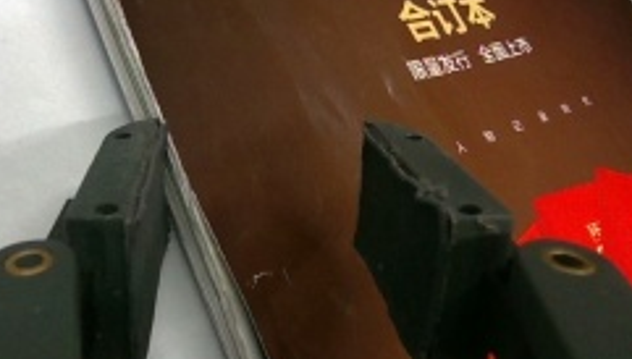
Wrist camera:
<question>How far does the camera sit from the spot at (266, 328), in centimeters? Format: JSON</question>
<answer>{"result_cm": 10.9}</answer>
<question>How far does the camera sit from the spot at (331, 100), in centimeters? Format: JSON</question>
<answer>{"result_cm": 16.0}</answer>
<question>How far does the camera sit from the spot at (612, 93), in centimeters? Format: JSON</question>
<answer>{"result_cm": 24.0}</answer>
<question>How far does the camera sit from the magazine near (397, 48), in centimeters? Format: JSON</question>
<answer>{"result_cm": 18.3}</answer>
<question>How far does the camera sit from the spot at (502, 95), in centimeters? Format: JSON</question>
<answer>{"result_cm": 20.3}</answer>
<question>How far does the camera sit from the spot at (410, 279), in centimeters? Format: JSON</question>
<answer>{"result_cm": 8.7}</answer>
